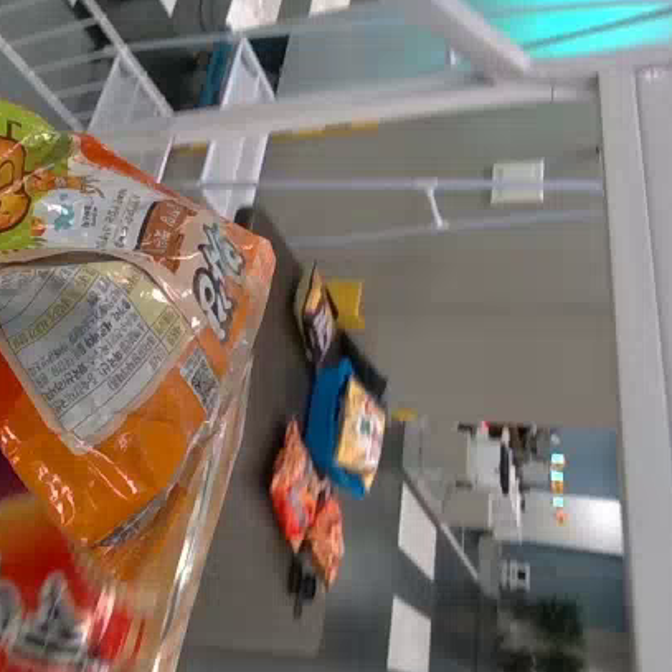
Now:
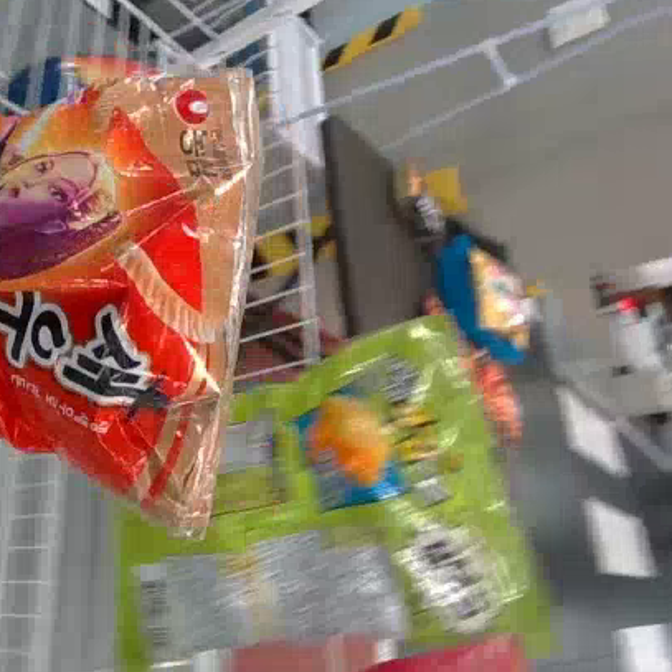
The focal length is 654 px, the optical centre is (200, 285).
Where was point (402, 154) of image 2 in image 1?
[312, 258]
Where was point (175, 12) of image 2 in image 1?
[147, 24]
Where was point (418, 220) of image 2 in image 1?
[310, 336]
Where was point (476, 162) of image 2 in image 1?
[383, 288]
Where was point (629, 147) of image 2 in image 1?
[525, 326]
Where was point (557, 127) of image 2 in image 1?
[467, 284]
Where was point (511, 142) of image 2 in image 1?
[421, 282]
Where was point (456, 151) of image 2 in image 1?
[369, 270]
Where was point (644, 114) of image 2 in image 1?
[547, 303]
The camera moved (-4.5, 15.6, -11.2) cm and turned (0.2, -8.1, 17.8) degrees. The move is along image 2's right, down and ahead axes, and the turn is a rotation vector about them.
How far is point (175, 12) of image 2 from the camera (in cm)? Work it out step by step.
Match in image 1: (147, 24)
Lens distortion: small
With the camera's turn undone = (147, 24) rotated by (-0.2, 8.1, -17.8) degrees = (162, 43)
Parallax in y = 43 - 12 = 31 px
Pixels from centre = 43 - 285 = -242 px
Depth = (focal length · move down - pixels from centre · move ahead) / parallax = (654 · 15.6 - (-242) · (-11.2)) / 31 = (10202.4 - 2710.4) / 31 = 7492 / 31 = 241.7 cm
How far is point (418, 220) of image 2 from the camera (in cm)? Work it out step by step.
Match in image 1: (310, 336)
Lens distortion: small
With the camera's turn undone = (310, 336) rotated by (-0.2, 8.1, -17.8) degrees = (418, 288)
Parallax in y = 288 - 220 = 68 px
Pixels from centre = 288 - 285 = 3 px
Depth = (focal length · move down - pixels from centre · move ahead) / parallax = (654 · 15.6 - 3 · (-11.2)) / 68 = (10202.4 - (-33.6)) / 68 = 10236 / 68 = 150.5 cm
